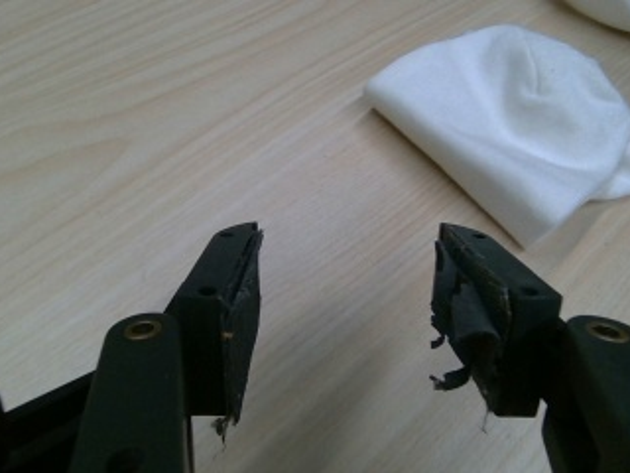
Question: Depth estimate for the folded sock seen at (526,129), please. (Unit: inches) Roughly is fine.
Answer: 6 inches

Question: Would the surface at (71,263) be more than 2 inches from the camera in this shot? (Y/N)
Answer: Y

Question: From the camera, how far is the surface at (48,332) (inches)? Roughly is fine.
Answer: 5 inches

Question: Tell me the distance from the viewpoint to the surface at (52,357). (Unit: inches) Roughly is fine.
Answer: 5 inches

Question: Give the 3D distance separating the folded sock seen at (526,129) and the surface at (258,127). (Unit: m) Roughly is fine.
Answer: 0.10 metres

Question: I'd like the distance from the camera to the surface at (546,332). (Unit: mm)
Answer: 71 millimetres

